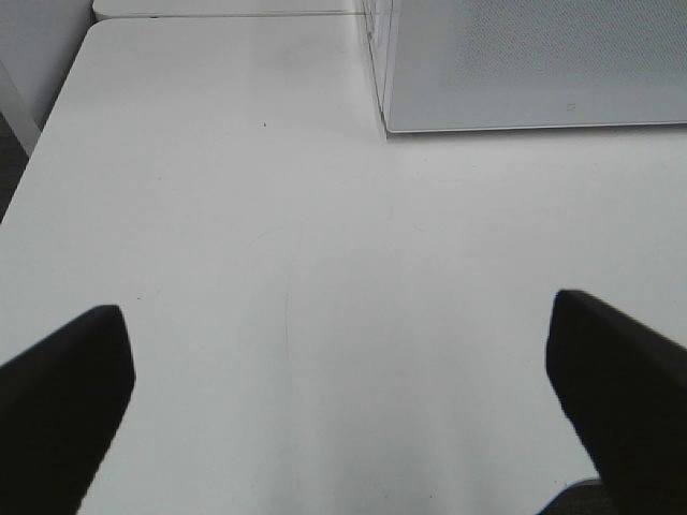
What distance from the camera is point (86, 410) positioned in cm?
10.1

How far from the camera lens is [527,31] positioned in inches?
17.74

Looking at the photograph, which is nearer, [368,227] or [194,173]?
[368,227]

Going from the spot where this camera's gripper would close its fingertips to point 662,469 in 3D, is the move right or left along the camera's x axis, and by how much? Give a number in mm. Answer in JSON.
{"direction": "right", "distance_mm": 52}

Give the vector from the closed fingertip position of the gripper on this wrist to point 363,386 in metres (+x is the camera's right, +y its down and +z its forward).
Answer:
(0.015, 0.074, 0.248)

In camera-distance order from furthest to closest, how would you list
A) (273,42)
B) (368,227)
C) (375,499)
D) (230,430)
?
(273,42), (368,227), (230,430), (375,499)

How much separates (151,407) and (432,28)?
0.358 metres

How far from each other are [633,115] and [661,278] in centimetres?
18.6

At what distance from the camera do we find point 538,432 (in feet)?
1.147

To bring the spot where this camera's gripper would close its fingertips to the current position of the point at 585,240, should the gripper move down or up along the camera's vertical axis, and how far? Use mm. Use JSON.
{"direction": "up", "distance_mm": 26}

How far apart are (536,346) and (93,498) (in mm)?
309

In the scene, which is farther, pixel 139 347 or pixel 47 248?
pixel 47 248

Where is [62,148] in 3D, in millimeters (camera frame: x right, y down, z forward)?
(-278, -85, 533)

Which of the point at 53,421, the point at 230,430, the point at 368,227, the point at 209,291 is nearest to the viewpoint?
the point at 53,421

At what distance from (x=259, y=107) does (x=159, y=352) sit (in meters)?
0.298

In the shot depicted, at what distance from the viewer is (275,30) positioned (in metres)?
0.684

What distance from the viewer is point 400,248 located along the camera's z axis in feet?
1.477

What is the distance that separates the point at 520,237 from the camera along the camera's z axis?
1.502ft

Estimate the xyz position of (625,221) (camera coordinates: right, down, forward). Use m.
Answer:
(0.249, -0.011, 0.470)

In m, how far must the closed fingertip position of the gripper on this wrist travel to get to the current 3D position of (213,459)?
0.256

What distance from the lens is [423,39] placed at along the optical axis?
17.45 inches

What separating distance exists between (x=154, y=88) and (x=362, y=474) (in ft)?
1.541

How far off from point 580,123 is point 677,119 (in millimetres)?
100

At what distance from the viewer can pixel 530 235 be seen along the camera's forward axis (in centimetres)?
45.9

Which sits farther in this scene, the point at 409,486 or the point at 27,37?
the point at 27,37

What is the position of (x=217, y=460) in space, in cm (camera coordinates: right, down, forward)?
(-7.8, 14.3, 33.6)

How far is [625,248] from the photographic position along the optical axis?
45.0cm
